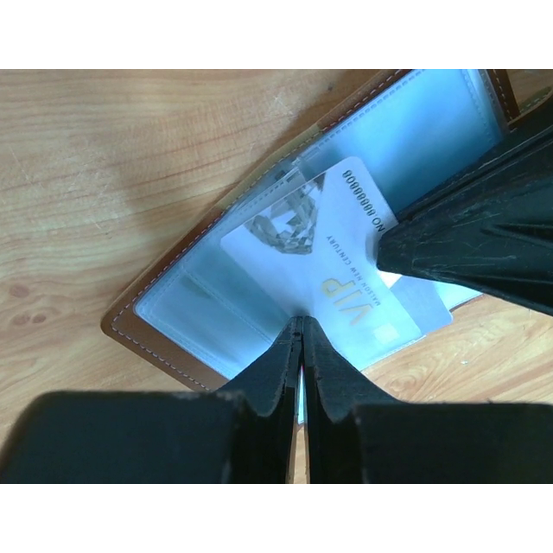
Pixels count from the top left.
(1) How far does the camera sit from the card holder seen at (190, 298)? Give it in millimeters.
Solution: The camera sees the card holder seen at (190, 298) at a depth of 133 millimeters.
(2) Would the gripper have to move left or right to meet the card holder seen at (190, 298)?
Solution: To bring the tool in line with the card holder seen at (190, 298), nudge it left.
